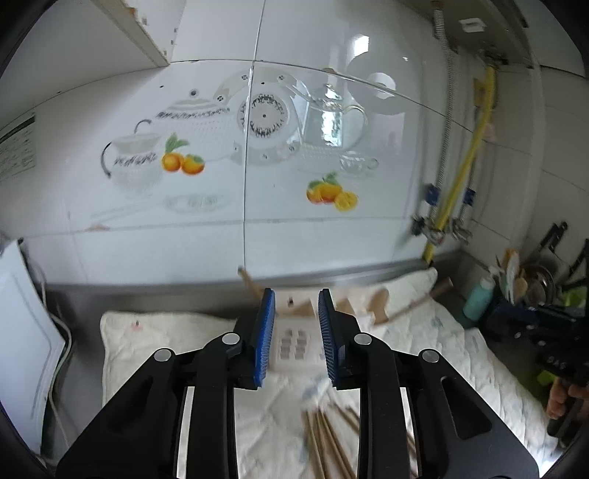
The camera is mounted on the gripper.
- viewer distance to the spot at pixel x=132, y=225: 29cm.
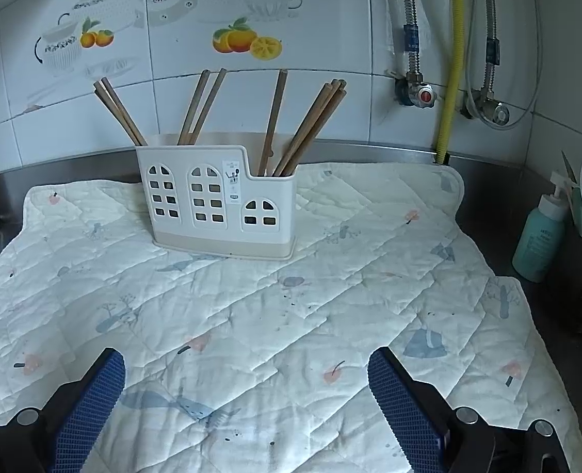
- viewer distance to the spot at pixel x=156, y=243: 41cm.
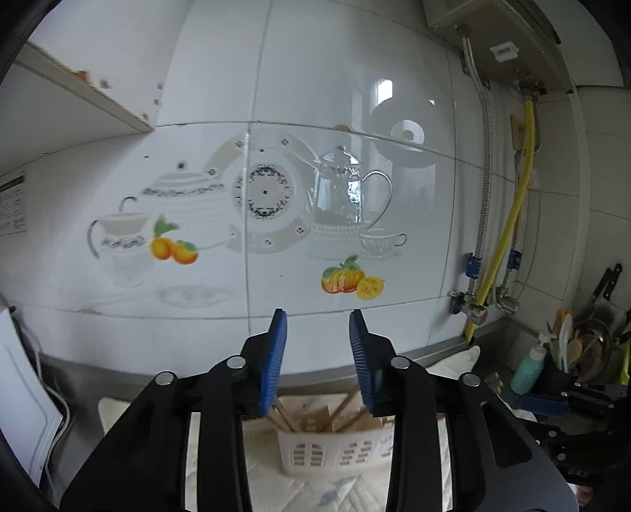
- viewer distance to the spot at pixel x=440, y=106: 32cm.
